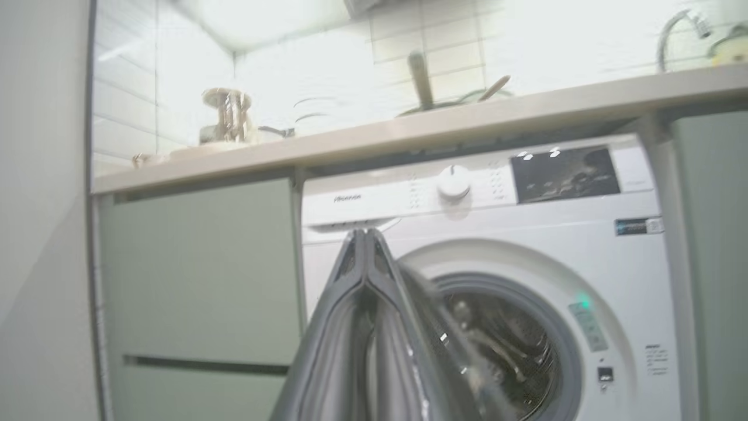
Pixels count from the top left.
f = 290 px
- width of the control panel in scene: 75 millimeters.
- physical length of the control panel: 141 millimeters.
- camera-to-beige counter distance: 471 millimeters.
